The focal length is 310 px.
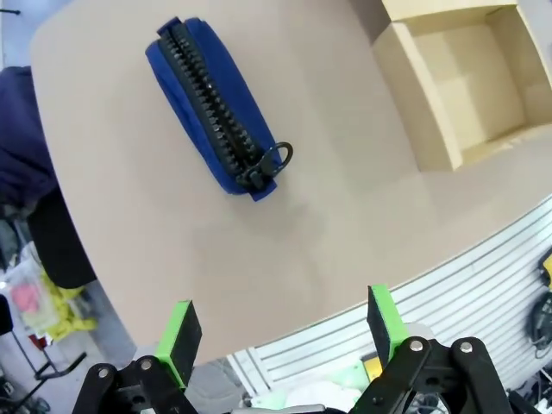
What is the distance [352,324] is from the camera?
0.559m

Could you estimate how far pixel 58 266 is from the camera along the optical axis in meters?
0.851

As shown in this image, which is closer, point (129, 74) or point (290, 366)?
point (129, 74)

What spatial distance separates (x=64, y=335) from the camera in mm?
1101

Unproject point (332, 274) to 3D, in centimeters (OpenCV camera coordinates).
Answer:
(7.6, 8.4, 40.7)

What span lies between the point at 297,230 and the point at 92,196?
0.285 meters

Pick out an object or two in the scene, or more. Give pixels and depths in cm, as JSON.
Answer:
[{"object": "pouch", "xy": [215, 116], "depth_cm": 28.5}]

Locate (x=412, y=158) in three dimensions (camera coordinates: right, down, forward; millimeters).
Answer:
(185, -72, 392)

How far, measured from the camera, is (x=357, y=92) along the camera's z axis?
1.239ft

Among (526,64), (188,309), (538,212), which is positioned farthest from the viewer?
(538,212)

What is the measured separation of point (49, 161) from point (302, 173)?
77.1cm

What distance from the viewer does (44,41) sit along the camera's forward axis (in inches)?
13.83

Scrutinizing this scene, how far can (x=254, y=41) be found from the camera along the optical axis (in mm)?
366

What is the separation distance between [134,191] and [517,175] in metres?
0.577

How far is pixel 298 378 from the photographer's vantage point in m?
0.572

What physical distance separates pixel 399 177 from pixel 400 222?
62 millimetres

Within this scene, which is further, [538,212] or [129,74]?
[538,212]

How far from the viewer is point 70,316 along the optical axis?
43.63 inches
